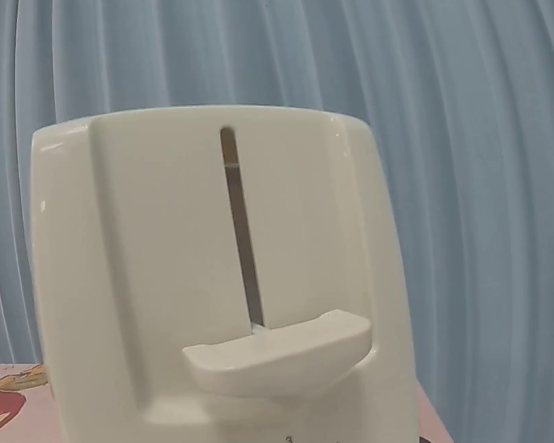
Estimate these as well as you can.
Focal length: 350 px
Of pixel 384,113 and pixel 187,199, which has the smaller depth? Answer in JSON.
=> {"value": "pixel 187,199"}
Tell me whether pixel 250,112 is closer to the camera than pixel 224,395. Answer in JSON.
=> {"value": false}
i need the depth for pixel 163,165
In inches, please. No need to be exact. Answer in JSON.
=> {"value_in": 4}
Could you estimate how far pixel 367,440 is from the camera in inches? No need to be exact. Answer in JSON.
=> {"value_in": 4}
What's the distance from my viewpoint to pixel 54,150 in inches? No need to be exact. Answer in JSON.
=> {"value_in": 3}
